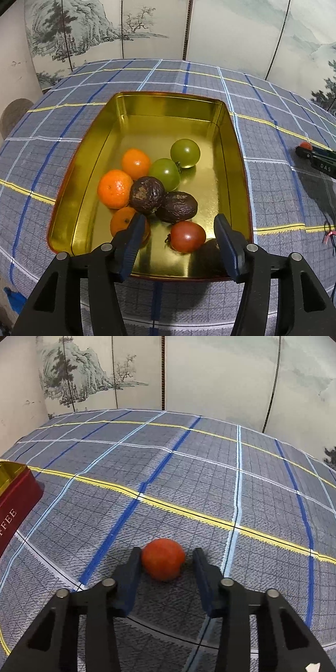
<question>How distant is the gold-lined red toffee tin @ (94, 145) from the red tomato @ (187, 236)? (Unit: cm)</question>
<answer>15.8 cm</answer>
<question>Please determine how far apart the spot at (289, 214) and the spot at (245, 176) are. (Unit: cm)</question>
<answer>10.6 cm</answer>
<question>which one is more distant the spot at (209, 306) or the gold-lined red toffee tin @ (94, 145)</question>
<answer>the gold-lined red toffee tin @ (94, 145)</answer>
